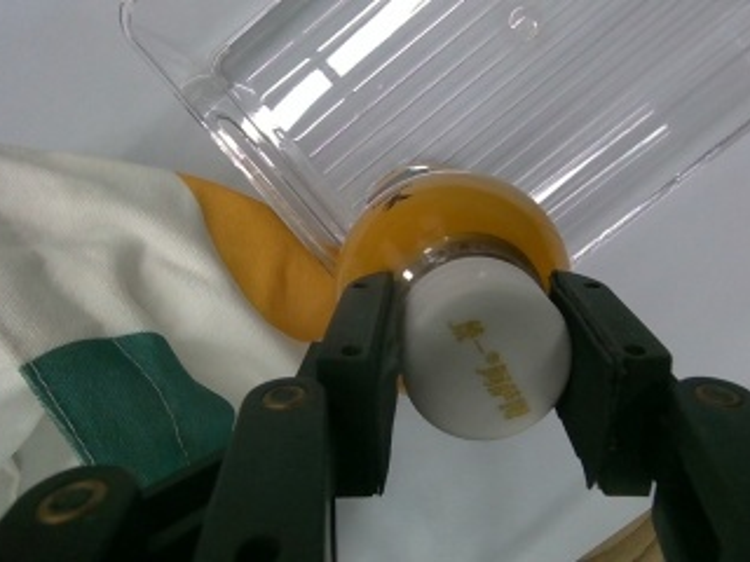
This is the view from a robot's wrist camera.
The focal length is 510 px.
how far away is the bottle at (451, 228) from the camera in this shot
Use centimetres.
11.2

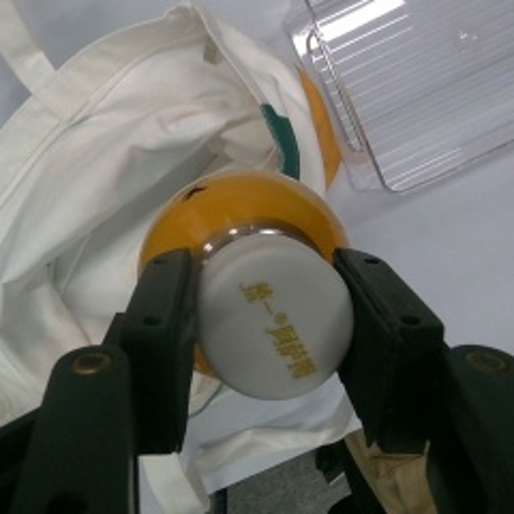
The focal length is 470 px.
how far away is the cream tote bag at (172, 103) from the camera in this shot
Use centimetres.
31.0

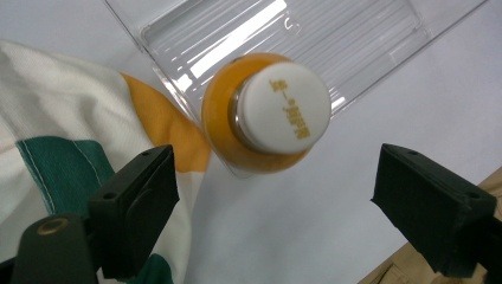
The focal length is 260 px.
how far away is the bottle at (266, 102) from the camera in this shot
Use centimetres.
7.8

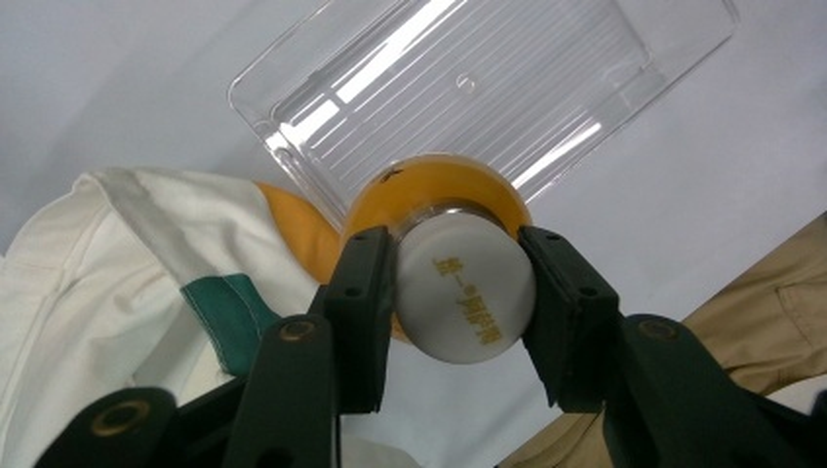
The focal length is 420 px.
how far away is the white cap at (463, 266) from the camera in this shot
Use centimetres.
8.7

